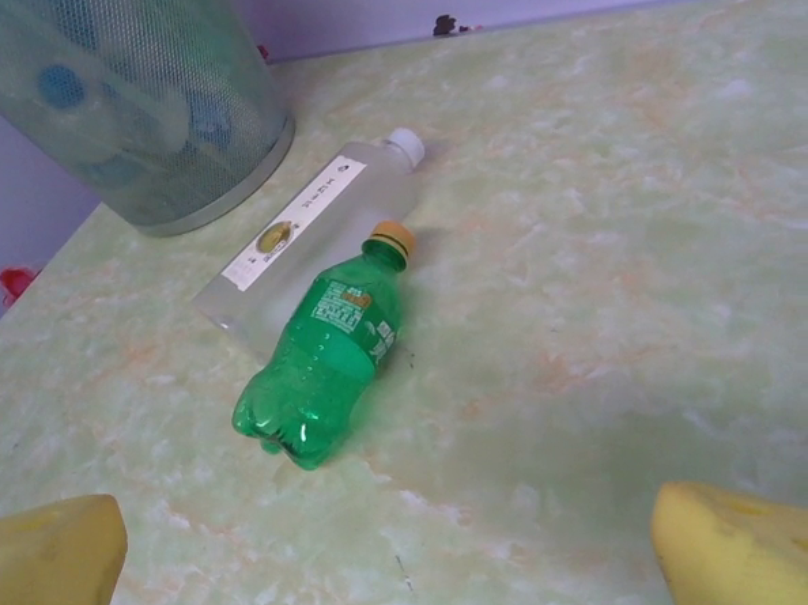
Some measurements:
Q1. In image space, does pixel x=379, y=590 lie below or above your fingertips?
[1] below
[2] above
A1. 1

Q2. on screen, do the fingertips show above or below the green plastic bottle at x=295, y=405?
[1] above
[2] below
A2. 2

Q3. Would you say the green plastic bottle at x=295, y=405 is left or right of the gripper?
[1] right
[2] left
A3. 2

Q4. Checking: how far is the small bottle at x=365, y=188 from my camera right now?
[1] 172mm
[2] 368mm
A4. 2

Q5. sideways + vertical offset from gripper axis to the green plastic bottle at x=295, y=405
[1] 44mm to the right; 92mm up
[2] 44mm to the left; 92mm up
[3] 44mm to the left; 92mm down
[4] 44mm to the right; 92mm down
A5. 3

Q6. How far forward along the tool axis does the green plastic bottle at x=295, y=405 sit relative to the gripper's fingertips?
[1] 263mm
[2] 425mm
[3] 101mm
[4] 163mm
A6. 4

